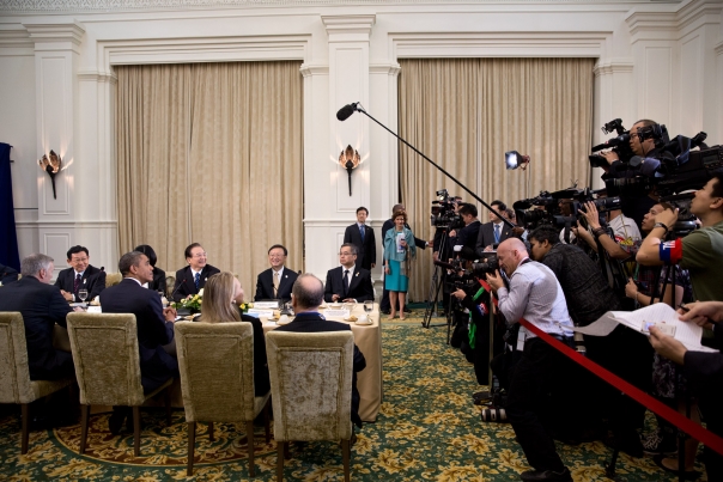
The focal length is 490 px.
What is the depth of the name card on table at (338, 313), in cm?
361.1
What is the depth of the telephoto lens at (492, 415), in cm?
333.6
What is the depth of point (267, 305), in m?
4.074
